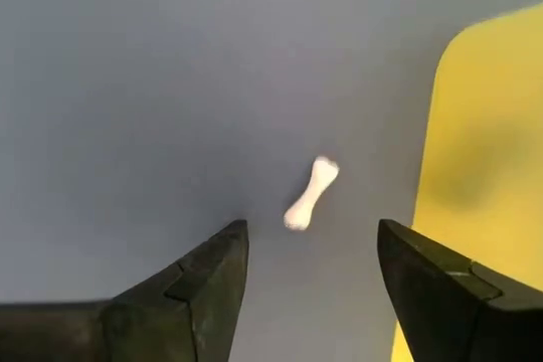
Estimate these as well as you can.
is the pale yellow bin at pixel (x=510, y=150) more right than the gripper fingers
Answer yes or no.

Yes

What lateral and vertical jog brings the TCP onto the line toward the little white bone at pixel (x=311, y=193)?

Adjust 0.3 cm left and 1.3 cm up.

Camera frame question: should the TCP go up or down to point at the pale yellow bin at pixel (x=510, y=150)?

Go up to aim at the pale yellow bin at pixel (x=510, y=150).

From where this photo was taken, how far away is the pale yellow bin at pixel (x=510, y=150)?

About 9.0 cm from the camera.

